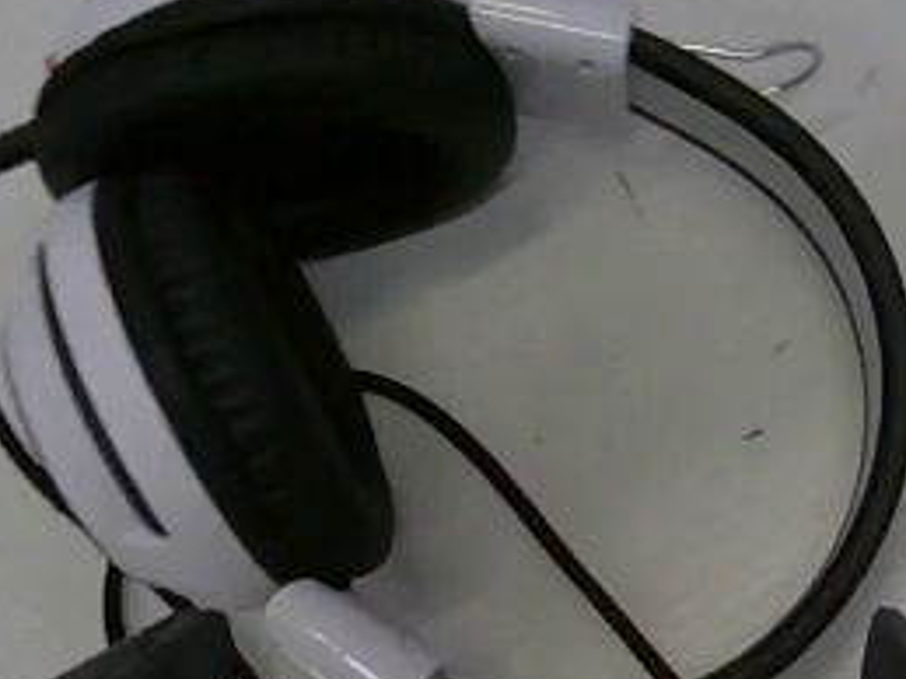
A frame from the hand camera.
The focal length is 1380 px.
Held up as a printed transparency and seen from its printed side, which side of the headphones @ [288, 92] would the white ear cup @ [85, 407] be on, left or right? left
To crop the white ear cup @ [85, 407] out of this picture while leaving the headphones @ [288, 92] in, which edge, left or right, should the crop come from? left
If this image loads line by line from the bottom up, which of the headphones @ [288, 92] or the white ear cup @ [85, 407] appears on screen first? the white ear cup
